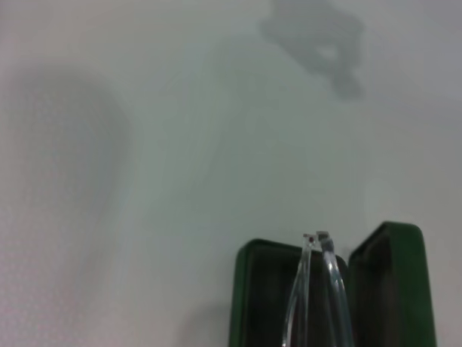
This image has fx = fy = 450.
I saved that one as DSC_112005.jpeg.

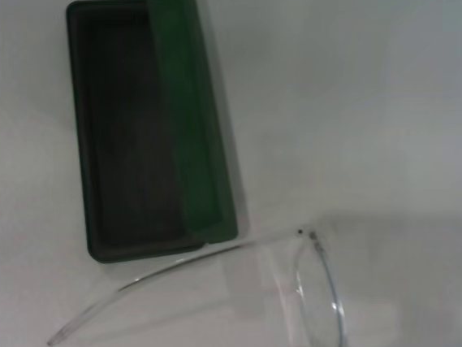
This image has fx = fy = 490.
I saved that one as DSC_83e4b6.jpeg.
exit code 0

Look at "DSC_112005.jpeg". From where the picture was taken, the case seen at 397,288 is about 198 millimetres away.
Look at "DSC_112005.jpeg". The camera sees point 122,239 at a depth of 246 millimetres.
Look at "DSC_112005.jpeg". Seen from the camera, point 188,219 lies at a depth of 264 millimetres.
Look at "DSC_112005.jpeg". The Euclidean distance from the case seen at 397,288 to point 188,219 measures 120 millimetres.
